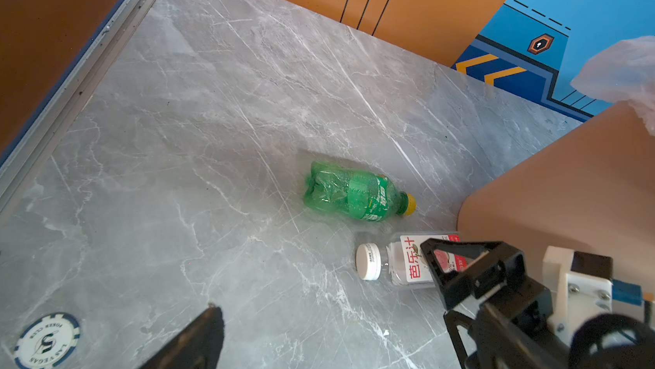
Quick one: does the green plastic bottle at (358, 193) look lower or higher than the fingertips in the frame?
The green plastic bottle at (358, 193) is higher in the frame.
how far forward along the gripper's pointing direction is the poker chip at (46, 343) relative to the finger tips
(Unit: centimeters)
8.0 centimeters in the pointing direction.
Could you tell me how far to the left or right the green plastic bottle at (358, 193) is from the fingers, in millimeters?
Around 13 millimeters to the right.
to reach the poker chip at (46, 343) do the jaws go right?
No
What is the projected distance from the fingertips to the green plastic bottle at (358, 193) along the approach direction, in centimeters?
21.6 centimeters forward.
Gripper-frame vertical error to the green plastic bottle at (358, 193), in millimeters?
It's 78 millimeters down in the gripper's frame.
